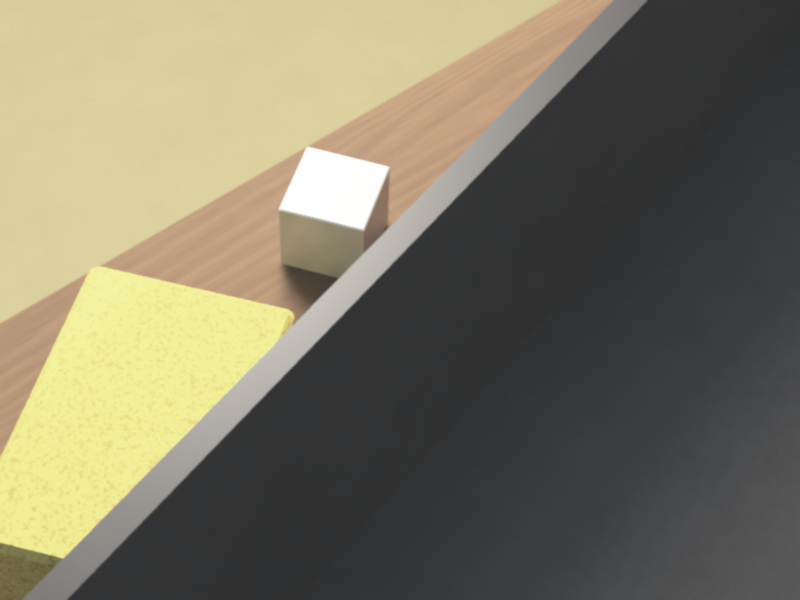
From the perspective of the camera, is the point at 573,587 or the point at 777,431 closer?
the point at 573,587

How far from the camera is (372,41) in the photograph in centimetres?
152.1

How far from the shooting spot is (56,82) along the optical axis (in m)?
1.481

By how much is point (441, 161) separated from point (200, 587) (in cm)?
22.7

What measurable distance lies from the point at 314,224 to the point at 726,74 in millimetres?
156

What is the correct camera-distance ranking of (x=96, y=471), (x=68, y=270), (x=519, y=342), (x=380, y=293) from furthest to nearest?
1. (x=68, y=270)
2. (x=519, y=342)
3. (x=96, y=471)
4. (x=380, y=293)

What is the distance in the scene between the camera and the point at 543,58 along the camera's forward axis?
0.661 m

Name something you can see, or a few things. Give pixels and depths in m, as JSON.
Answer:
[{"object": "cube", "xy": [332, 212], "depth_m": 0.575}]

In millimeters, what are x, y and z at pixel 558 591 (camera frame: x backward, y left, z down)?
(-522, -47, 86)

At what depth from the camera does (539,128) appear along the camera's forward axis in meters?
0.486

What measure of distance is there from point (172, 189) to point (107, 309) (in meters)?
0.889

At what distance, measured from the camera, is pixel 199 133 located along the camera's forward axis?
145.1 cm

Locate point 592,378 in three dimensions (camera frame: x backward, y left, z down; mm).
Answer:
(-569, -62, 25)

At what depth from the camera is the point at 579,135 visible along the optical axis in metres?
0.517

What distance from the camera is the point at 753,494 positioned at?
0.544m

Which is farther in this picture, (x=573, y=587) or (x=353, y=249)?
(x=353, y=249)

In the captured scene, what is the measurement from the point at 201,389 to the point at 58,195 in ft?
3.022

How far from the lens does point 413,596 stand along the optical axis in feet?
1.706
